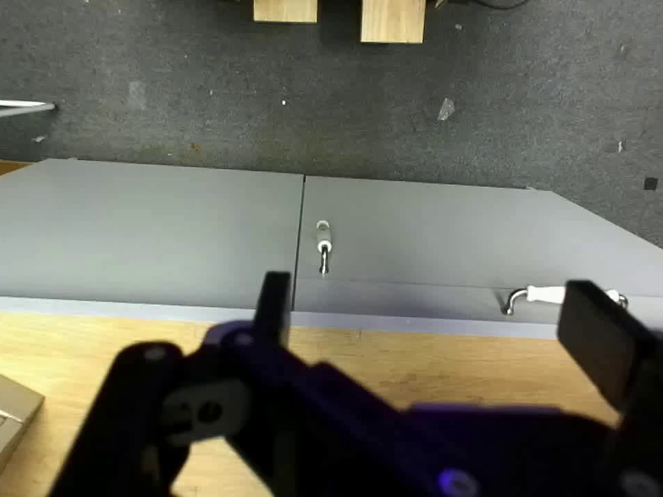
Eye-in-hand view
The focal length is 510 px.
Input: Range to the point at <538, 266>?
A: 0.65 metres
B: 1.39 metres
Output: A: 0.65 metres
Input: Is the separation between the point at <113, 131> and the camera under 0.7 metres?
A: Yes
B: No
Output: B: No
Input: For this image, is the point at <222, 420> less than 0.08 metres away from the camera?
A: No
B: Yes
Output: A: No
